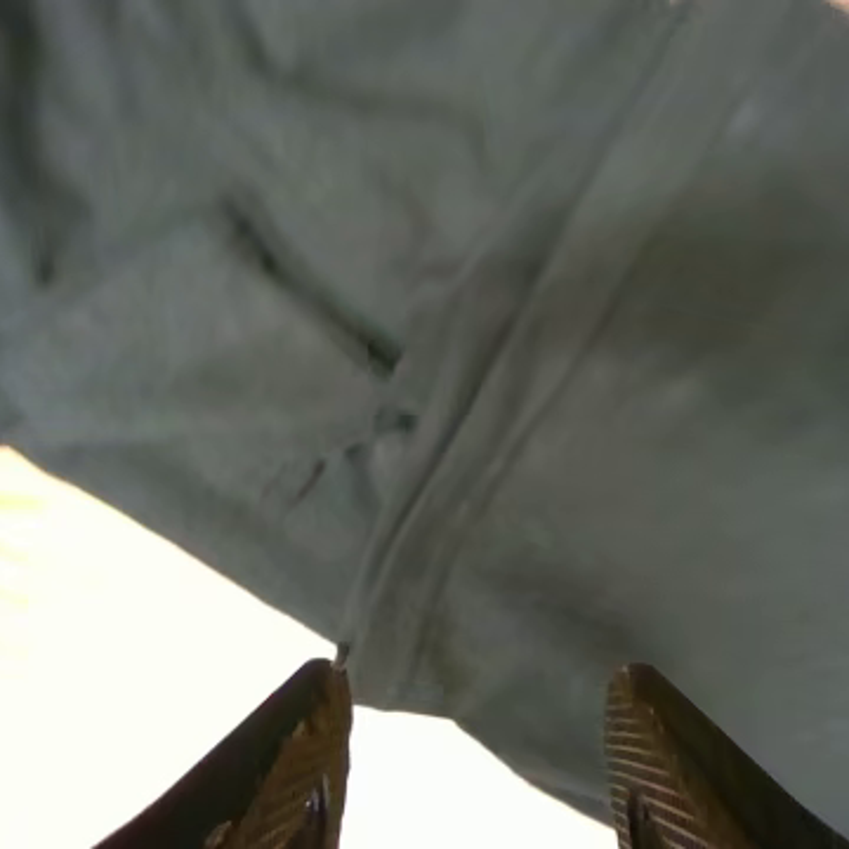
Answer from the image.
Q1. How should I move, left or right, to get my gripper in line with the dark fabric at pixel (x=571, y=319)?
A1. Right

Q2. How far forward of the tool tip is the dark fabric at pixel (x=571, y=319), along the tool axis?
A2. 12.9 cm

